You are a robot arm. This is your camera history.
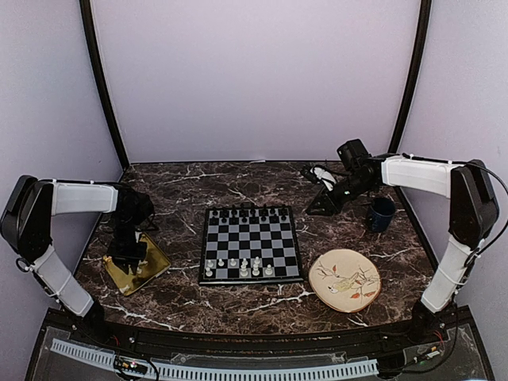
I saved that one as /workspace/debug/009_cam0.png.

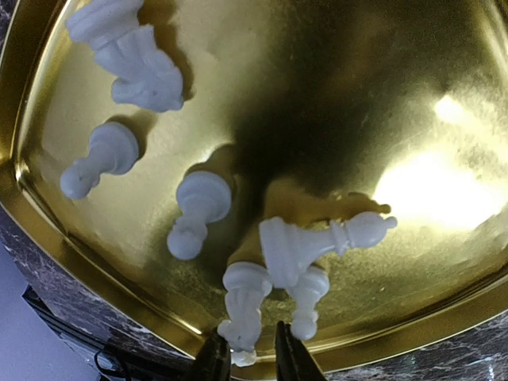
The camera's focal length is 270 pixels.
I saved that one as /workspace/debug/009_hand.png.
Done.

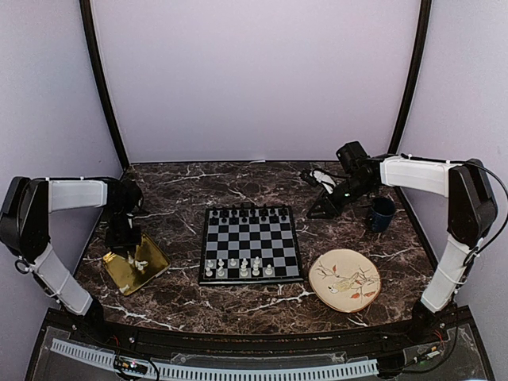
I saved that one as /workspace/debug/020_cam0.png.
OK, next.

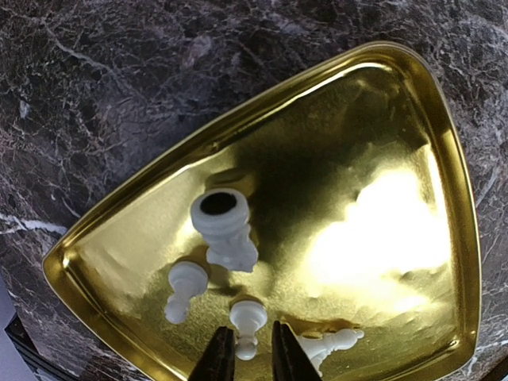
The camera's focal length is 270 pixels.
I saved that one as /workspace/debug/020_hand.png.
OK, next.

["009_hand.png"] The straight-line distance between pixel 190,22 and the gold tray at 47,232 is 0.11m.
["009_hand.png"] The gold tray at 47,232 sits 0.10m from the camera.
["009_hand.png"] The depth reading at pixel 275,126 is 0.06m.
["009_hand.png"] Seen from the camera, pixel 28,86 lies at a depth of 0.06m.
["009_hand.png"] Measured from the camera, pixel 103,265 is 0.11m away.
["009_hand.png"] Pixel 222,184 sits 0.07m from the camera.
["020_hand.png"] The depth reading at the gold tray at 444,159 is 0.07m.
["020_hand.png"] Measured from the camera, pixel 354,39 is 0.07m away.
